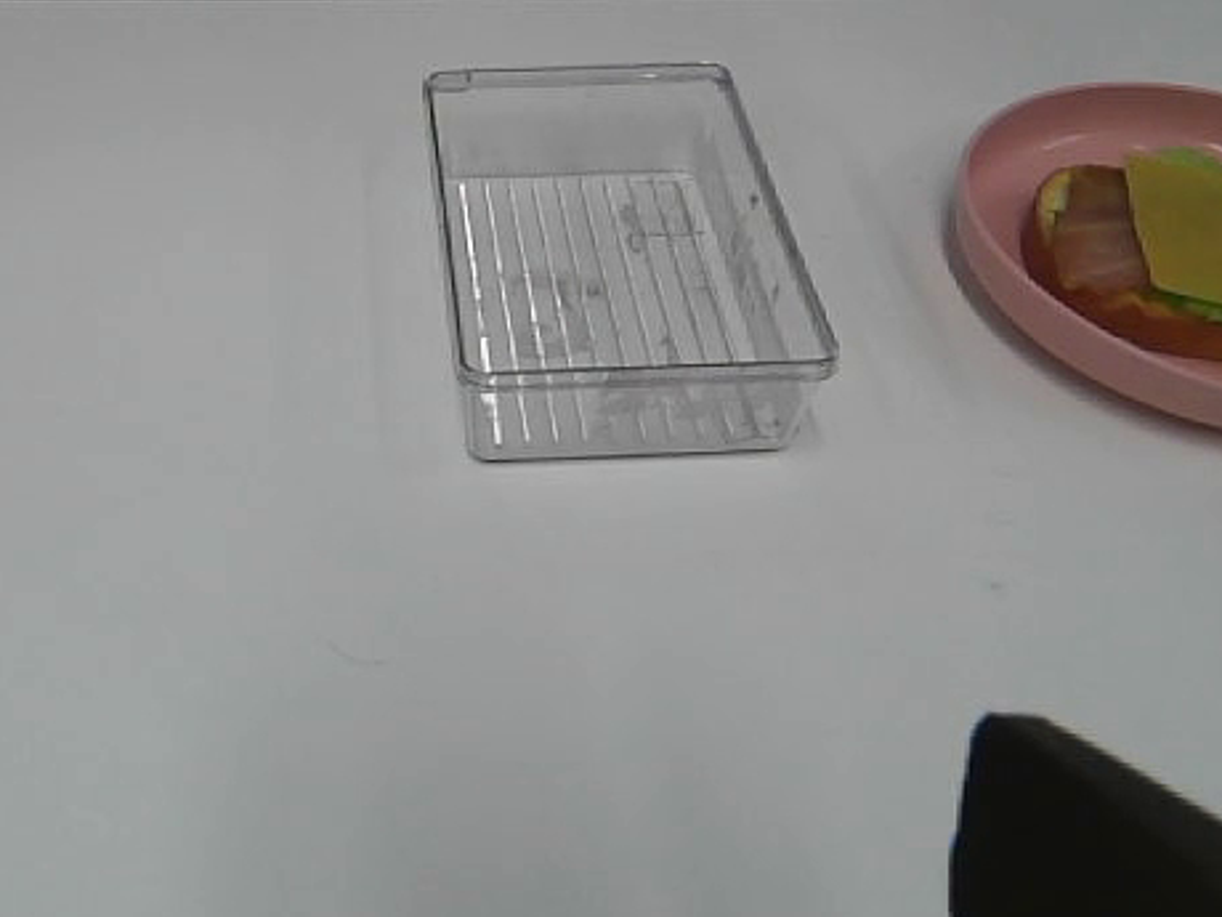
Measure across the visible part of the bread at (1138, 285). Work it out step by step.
Physical span ≈ 10.1 cm
Edge pixels: (1040, 186), (1210, 358)
Apparent span = √((1210 - 1040)² + (358 - 186)²) = 242 px
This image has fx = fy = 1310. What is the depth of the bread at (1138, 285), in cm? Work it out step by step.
Depth = focal length · physical span / apparent span = 1310 · 10.1 / 242 = 54.7 cm
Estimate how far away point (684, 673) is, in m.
0.422
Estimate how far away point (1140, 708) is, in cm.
41.7
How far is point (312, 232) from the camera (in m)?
0.568
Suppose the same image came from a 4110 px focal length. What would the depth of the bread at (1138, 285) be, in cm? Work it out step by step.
Depth = focal length · physical span / apparent span = 4110 · 10.1 / 242 = 171.5 cm
